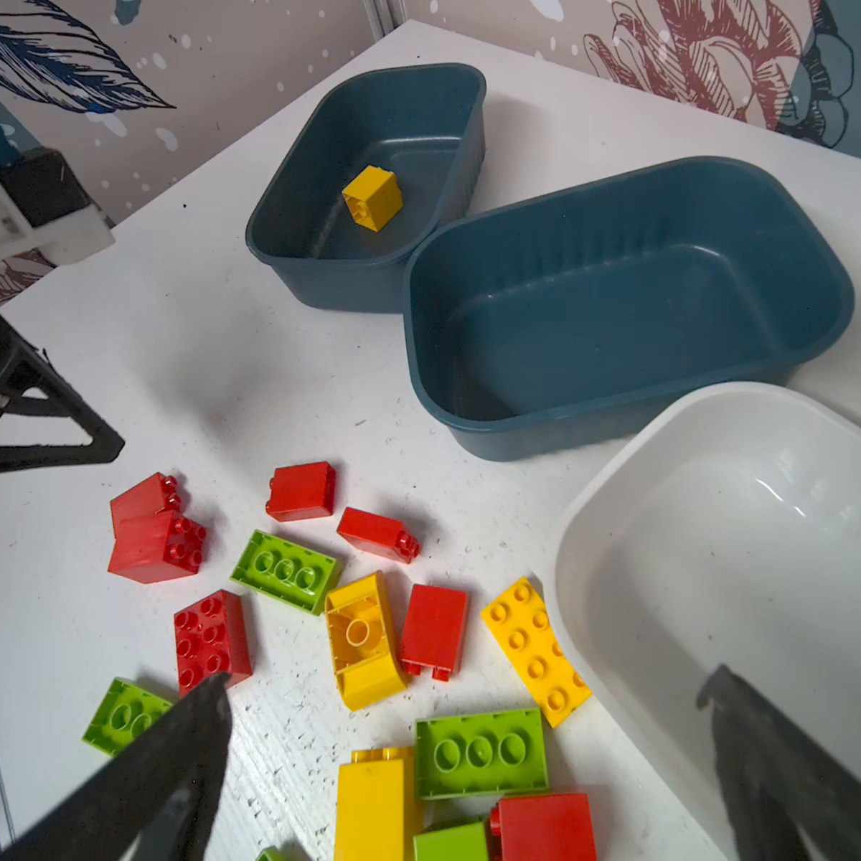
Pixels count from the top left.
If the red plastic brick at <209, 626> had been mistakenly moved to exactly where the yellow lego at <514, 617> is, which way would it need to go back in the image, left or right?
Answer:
left
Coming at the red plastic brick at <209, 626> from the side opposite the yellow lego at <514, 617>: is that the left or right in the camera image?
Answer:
left
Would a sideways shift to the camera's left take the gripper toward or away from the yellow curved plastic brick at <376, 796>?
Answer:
toward
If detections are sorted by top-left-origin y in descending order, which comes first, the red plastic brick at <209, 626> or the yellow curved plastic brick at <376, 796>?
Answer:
the yellow curved plastic brick
